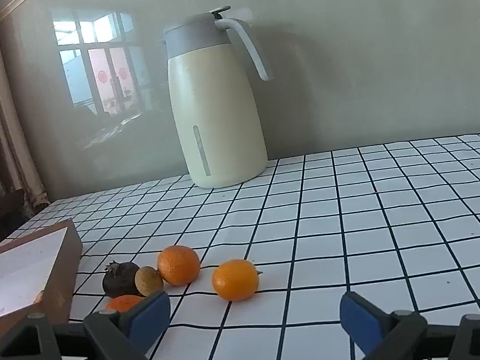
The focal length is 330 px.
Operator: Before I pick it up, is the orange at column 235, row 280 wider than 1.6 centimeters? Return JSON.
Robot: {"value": true}
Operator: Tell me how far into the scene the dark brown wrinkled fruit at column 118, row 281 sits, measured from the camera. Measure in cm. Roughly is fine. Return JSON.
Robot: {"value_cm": 28}
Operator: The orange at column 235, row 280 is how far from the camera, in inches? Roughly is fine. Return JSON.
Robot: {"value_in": 10}
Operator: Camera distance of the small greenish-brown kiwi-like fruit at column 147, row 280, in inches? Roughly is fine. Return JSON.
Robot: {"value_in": 11}
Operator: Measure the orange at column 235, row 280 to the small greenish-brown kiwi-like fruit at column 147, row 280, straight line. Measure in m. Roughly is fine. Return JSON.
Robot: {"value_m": 0.09}
